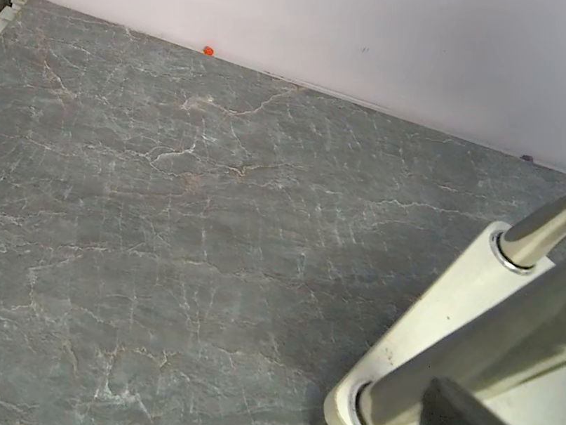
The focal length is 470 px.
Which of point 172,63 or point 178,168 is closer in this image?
point 178,168

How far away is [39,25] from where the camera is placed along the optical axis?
0.410 m

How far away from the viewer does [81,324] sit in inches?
11.71

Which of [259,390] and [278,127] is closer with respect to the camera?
[259,390]

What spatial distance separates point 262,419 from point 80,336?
0.123 meters

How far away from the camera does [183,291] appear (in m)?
0.335

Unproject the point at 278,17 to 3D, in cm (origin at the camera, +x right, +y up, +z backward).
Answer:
(-0.6, 18.2, -46.0)

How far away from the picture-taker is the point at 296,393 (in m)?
0.332

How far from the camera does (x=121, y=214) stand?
0.346 metres

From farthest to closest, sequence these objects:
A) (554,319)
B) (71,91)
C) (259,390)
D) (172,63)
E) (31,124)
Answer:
(172,63) > (71,91) > (31,124) > (259,390) > (554,319)

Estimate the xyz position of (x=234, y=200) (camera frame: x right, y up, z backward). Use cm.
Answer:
(-4.2, 1.0, -39.0)

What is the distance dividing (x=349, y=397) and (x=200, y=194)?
179 millimetres

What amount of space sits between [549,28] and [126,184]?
394mm

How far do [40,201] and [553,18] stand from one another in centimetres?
45.9

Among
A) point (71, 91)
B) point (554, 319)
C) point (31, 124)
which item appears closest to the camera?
point (554, 319)

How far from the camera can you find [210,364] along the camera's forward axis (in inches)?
12.57

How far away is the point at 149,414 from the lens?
0.290 metres

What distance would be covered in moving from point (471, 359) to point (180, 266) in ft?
0.657

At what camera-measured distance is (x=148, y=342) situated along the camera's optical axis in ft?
1.015

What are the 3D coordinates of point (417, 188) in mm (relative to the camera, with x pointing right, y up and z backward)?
(116, 24, -469)

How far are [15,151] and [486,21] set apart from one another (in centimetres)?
42.7

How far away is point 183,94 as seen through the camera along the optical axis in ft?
1.412
